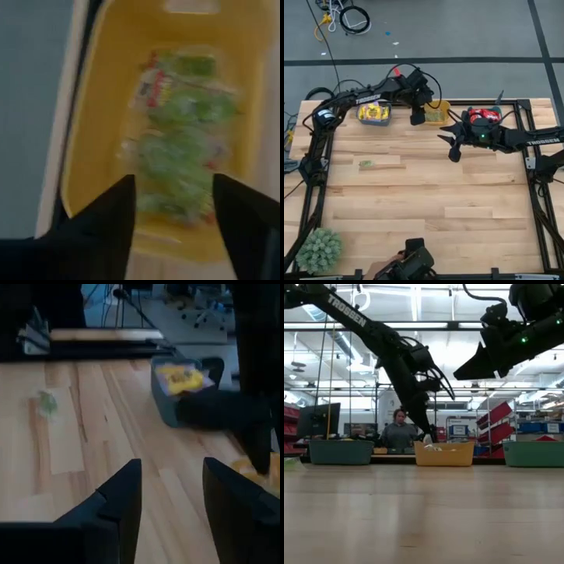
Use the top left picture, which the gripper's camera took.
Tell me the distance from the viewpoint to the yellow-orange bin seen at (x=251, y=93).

15.5 cm.

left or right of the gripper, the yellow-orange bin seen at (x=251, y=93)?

Right.

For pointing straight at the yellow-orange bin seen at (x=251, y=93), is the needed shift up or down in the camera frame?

Up.

